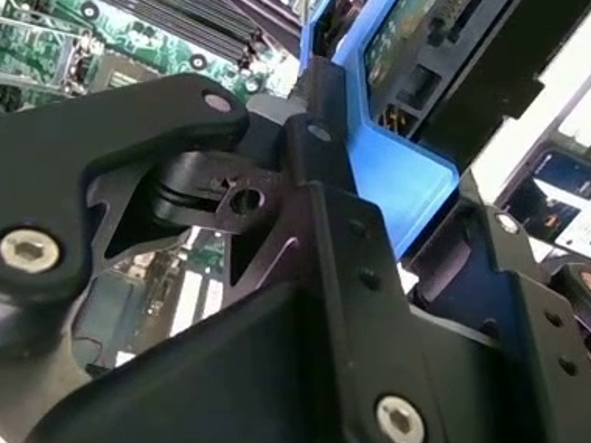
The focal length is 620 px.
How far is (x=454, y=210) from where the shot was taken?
5.17 inches

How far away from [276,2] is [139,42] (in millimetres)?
127

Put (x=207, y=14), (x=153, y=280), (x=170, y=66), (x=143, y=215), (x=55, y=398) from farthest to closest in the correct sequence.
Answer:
(x=153, y=280), (x=170, y=66), (x=207, y=14), (x=143, y=215), (x=55, y=398)

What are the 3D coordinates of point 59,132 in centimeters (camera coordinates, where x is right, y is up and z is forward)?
(-3.2, 1.2, 8.6)

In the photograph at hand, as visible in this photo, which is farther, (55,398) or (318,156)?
(318,156)

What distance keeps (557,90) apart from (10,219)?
43.4cm

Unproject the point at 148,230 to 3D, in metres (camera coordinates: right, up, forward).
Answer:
(-0.026, -0.001, 0.113)

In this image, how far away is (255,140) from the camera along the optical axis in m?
0.118

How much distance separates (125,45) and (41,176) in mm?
353

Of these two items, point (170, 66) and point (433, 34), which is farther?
point (170, 66)

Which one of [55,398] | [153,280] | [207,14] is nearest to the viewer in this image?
[55,398]

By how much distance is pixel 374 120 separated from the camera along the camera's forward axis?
134mm

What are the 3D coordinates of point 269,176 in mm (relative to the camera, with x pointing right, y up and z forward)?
(-5, 9, 116)

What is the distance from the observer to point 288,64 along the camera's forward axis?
15.95 inches

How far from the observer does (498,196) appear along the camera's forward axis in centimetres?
48.5

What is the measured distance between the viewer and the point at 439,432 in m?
0.067

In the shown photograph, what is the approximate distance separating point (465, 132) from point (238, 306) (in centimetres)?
7.2

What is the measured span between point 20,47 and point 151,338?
214mm

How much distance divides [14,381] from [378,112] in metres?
0.091

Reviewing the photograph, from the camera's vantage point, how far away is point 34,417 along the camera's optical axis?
65mm

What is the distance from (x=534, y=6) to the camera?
0.112 metres

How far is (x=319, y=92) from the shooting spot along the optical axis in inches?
5.42

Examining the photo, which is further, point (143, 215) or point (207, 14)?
point (207, 14)
